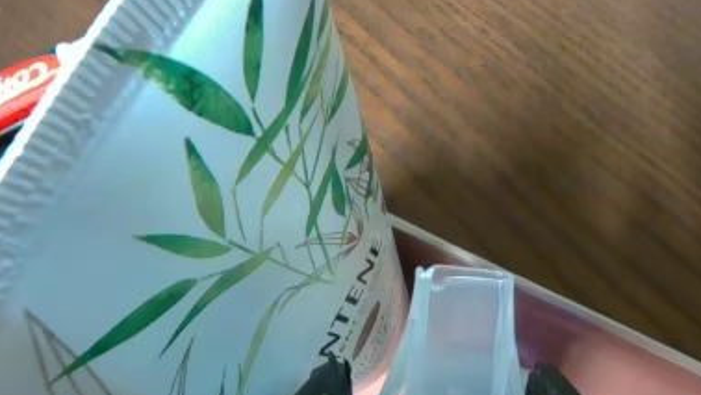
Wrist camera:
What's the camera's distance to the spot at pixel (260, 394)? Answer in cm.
approx. 9.7 cm
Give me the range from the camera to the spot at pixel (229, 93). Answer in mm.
approx. 68 mm
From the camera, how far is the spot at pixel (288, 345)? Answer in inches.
approx. 3.9 in
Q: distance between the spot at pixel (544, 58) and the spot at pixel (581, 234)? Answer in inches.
approx. 3.3 in
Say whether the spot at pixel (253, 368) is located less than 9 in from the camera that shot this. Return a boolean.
true
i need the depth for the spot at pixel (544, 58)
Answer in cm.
approx. 26.6 cm
